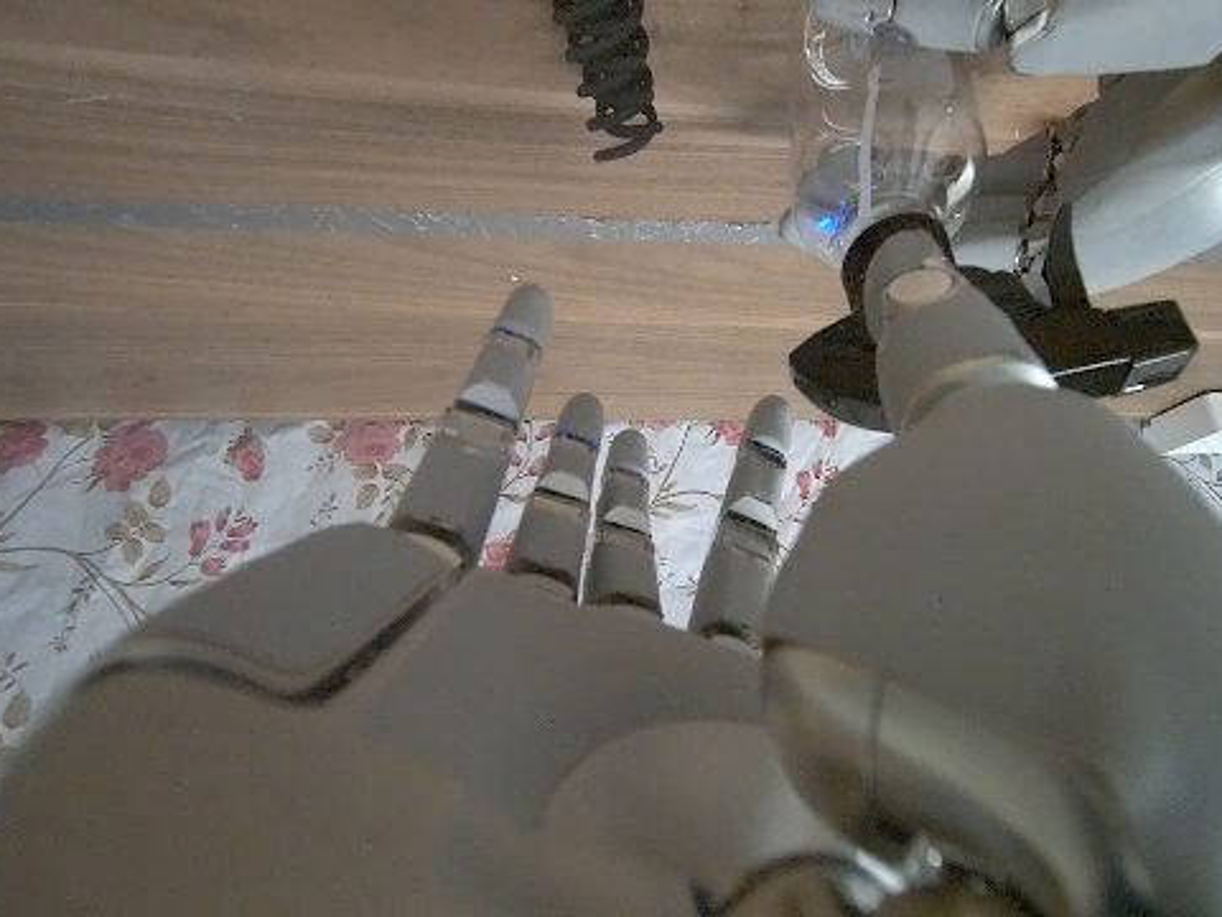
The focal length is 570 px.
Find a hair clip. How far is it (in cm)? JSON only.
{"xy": [602, 62], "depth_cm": 21.1}
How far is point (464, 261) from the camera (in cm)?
36.0
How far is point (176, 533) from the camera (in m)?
0.51
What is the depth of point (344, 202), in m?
0.31
